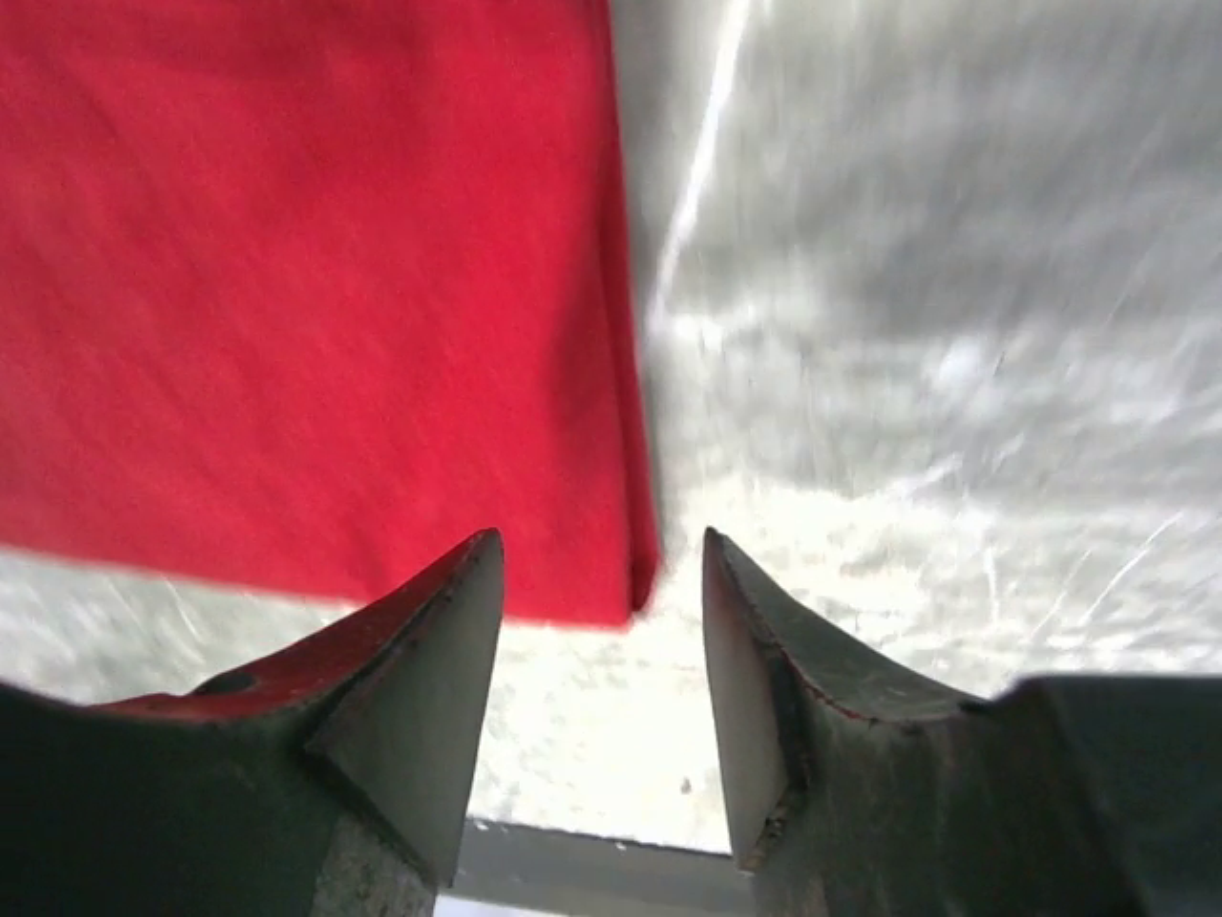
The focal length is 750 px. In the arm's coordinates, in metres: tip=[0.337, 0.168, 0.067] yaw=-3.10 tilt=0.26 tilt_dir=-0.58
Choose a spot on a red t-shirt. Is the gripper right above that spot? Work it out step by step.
Red t-shirt: at (308, 287)
Where the gripper would land: (653, 387)
Gap right in the image ≈ -0.079 m
Gap up in the image ≈ 0.027 m
Image right, in the arm's axes = (cos(yaw), sin(yaw)) = (cos(-3.10), sin(-3.10)) = (-0.999, -0.042)
Image up, in the arm's axes = (-sin(yaw), cos(yaw)) = (0.042, -0.999)
Move = gap right × image right + gap up × image up = -0.079 × (-0.999, -0.042) + 0.027 × (0.042, -0.999) = (0.080, -0.024) m
Target = tip + move = (0.337, 0.168) + (0.080, -0.024) = (0.417, 0.144) m
Length of the move = √(0.080² + (-0.024)²) = 0.084 m
Lined up (within 0.02 m)? 0.084 ≥ 0.02, so no
